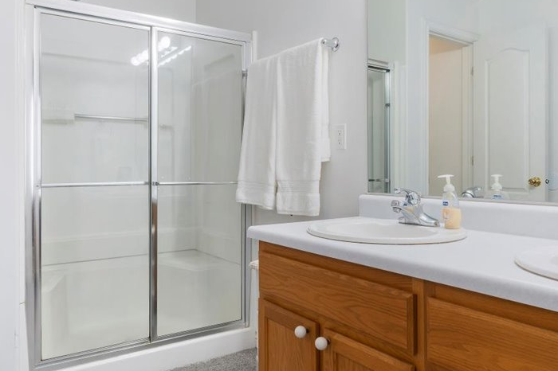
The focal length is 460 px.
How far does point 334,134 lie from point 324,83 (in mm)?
239

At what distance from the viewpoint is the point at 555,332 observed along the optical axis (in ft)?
2.54

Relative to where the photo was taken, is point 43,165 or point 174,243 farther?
point 174,243

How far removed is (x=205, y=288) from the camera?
270cm

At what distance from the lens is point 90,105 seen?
7.47ft

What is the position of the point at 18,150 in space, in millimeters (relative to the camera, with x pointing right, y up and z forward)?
(-1062, 147, 1865)

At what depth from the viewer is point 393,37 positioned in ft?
5.88

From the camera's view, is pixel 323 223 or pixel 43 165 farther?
pixel 43 165

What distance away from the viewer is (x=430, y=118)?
1702 mm

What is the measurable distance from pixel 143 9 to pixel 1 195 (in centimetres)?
183

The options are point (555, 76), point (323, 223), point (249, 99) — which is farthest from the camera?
point (249, 99)

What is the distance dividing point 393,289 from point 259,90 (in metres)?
1.60

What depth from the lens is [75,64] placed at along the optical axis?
2.22 metres

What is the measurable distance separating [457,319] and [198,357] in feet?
5.98

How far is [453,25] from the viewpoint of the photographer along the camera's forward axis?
1605 mm

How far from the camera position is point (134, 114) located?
237 cm

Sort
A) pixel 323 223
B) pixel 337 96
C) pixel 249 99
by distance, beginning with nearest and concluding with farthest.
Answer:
1. pixel 323 223
2. pixel 337 96
3. pixel 249 99

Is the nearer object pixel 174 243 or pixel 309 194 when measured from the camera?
pixel 309 194

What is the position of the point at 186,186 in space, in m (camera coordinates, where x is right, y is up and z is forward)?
(-0.52, 0.00, 2.57)

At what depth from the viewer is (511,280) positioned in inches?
32.3

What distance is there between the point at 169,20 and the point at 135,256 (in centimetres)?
126

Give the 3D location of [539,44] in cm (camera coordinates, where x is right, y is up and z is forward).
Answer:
(80, 43, 139)

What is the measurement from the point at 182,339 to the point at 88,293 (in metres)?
0.55
